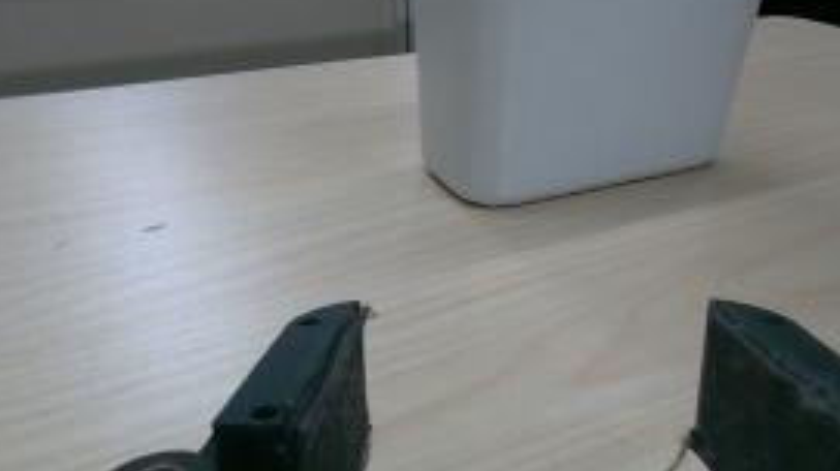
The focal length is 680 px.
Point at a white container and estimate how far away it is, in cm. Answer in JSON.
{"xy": [587, 23], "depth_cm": 24.5}
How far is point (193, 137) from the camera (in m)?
0.332
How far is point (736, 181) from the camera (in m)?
0.312
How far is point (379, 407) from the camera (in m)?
0.180
